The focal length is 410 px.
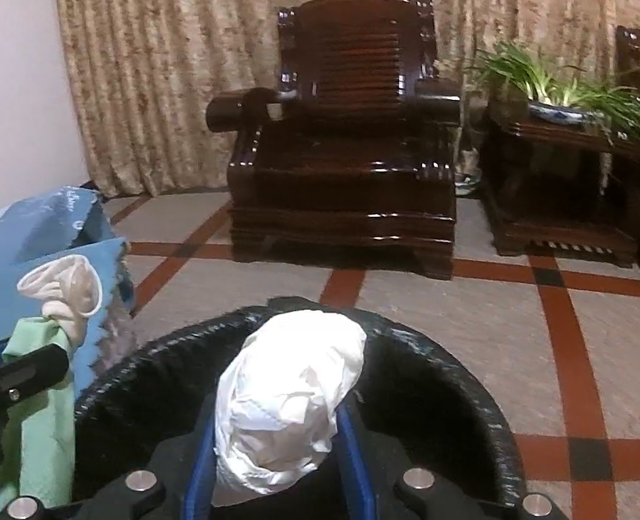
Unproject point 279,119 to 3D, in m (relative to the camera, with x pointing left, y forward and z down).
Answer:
(0.152, 1.537, -0.563)

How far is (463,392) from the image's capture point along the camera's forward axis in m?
0.262

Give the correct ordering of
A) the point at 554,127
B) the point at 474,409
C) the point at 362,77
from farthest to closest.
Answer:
the point at 362,77, the point at 554,127, the point at 474,409

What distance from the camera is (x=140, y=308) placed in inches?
52.09

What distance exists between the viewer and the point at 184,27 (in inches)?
75.01

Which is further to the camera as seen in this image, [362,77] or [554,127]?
[362,77]

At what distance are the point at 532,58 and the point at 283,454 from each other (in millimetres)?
1740

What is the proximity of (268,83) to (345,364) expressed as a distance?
2126 mm

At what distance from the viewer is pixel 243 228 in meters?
1.458

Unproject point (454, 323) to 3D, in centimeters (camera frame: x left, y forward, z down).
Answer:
(-39.1, 111.3, 17.5)

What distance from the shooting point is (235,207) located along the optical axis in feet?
4.681

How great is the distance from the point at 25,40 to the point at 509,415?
2986 millimetres

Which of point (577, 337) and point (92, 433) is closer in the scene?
point (92, 433)

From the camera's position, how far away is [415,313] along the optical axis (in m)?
1.171

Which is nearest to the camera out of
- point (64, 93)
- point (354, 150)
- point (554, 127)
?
point (554, 127)

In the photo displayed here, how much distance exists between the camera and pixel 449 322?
112.0cm

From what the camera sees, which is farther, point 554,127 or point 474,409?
point 554,127

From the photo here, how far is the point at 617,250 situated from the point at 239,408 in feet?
5.541

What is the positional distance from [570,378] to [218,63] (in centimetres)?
214.4

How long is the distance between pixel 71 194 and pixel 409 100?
135.4 cm

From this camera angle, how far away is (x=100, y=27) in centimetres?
194.4

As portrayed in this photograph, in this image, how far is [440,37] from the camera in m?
1.630

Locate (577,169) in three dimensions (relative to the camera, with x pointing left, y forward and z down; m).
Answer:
(-1.287, 1.676, -0.475)
